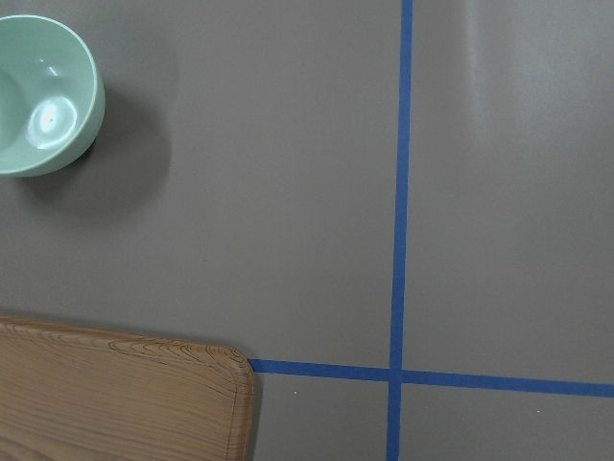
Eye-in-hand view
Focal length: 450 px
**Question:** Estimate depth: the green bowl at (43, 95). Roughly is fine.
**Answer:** It's roughly 16 inches from the lens.

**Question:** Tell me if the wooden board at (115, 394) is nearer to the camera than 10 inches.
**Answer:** no

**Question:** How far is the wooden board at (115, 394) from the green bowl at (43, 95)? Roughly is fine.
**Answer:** approx 11 inches

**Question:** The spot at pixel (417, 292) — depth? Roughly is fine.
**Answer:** Depth: 14 inches.

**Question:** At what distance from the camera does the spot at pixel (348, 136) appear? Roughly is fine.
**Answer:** Close to 15 inches.

